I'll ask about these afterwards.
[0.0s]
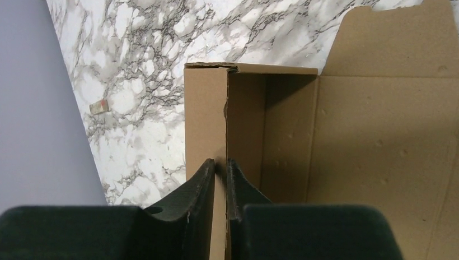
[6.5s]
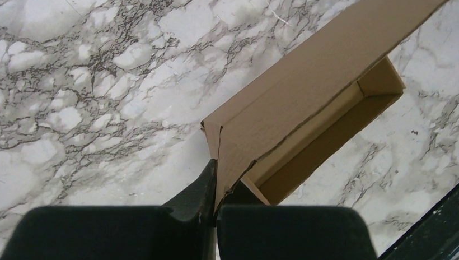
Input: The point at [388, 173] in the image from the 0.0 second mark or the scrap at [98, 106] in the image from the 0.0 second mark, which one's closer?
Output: point at [388, 173] in the image from the 0.0 second mark
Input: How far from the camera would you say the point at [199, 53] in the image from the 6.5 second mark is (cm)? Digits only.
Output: 25.8
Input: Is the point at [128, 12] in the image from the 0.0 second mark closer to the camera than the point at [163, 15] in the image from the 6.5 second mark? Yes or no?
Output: No
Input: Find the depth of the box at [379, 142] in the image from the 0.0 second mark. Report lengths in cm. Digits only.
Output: 17.5
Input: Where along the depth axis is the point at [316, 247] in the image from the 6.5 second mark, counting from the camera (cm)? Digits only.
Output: 3.0
